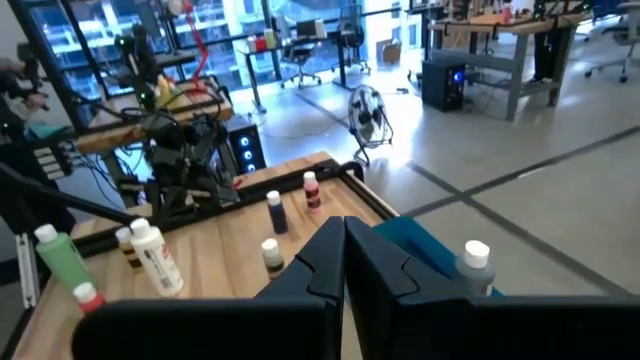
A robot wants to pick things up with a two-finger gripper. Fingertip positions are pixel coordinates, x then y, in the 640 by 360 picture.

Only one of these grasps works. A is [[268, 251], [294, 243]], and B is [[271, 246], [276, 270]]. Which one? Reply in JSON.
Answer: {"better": "B", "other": "slips"}

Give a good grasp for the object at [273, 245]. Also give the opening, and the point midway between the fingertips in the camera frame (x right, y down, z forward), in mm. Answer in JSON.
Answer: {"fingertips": [[259, 262], [286, 254]], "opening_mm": 50, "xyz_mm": [-78, 140, 573]}

